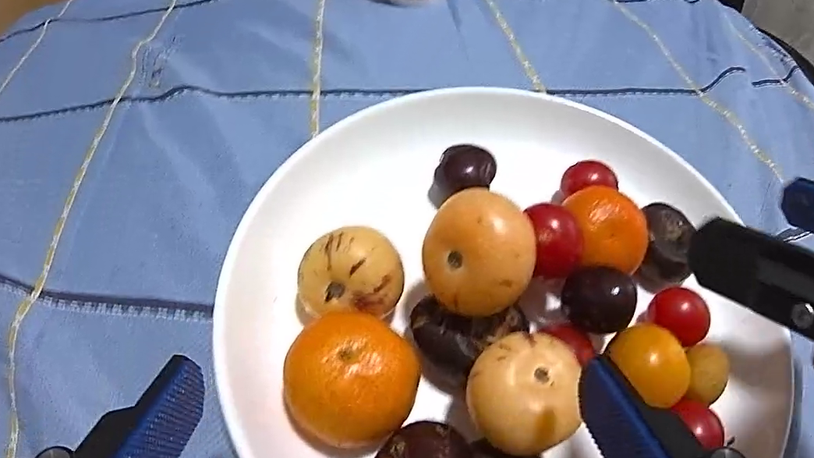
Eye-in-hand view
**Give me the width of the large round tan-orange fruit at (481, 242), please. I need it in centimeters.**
Approximately 4.0 cm

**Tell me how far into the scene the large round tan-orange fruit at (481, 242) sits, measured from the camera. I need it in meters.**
Approximately 0.155 m

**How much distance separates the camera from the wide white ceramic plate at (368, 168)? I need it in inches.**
Approximately 9.3 in

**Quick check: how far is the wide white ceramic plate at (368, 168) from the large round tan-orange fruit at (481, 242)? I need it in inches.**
Approximately 3.8 in

